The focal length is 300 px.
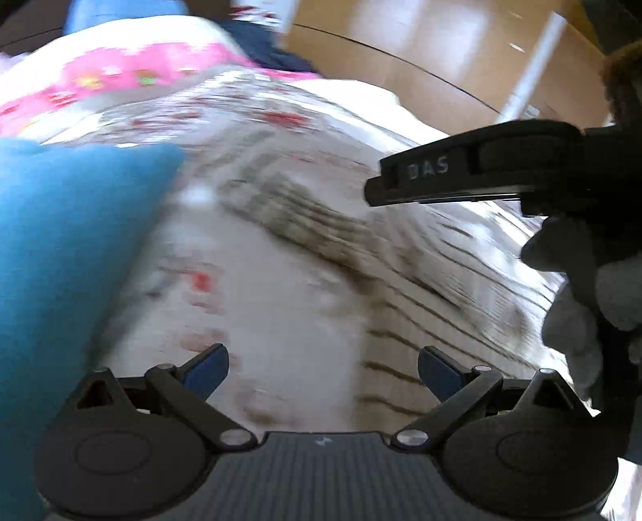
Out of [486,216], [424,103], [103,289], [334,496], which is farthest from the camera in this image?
[424,103]

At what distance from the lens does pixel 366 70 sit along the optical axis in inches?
70.18

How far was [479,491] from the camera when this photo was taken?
0.120 feet

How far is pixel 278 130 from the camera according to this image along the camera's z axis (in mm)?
465

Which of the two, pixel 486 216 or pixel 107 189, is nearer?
pixel 107 189

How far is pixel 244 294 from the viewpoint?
0.20 meters

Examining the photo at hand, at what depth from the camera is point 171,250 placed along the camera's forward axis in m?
0.20

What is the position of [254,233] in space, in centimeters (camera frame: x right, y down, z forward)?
(-5.5, -2.3, 24.4)

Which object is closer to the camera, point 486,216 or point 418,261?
point 418,261

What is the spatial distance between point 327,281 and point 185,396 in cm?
17.5

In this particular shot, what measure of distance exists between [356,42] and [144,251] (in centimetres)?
214.5

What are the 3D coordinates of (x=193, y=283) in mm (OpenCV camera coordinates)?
(-85, 15, 189)

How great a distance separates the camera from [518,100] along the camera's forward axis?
1935mm

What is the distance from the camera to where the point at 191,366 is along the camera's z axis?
0.325 ft

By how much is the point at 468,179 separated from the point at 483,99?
2.21 m

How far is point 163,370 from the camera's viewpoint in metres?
0.08

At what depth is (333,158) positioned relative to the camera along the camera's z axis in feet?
1.47

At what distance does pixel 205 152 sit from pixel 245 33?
2.627 feet

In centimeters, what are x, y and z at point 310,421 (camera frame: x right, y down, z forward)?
(-0.6, 9.0, 15.2)

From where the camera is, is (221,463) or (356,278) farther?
(356,278)

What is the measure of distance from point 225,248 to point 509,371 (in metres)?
0.27

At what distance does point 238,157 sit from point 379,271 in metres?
0.21

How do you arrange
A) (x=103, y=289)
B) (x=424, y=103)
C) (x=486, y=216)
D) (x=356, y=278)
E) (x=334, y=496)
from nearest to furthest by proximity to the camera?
(x=334, y=496)
(x=103, y=289)
(x=356, y=278)
(x=486, y=216)
(x=424, y=103)
